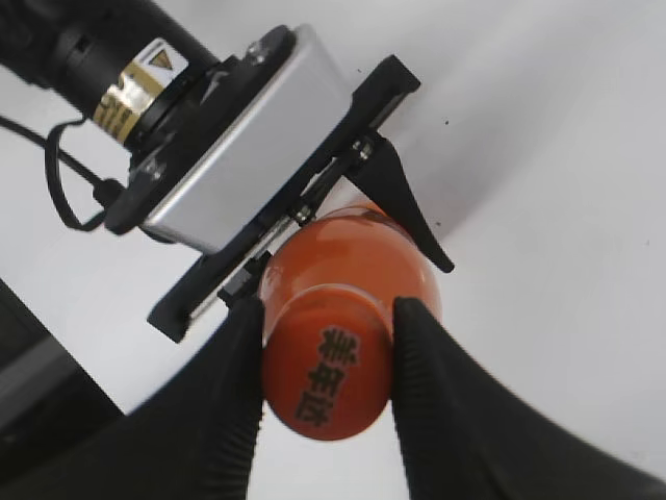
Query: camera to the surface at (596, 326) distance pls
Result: approximately 329 mm
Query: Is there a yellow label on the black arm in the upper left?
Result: Yes, the black arm has a yellow label on it.
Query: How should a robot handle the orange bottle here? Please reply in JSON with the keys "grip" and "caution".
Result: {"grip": "hold it around the body with gentle, even pressure", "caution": "avoid squeezing hard or twisting the cap, as it may hold liquid"}
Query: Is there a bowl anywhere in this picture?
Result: No, there is no bowl in view.
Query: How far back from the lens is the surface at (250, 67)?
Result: approximately 143 mm
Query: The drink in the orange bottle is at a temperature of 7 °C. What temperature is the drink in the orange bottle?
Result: The drink in the orange bottle is at 7 °C.
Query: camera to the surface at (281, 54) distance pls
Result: approximately 139 mm
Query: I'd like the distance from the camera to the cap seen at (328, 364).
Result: approximately 102 mm
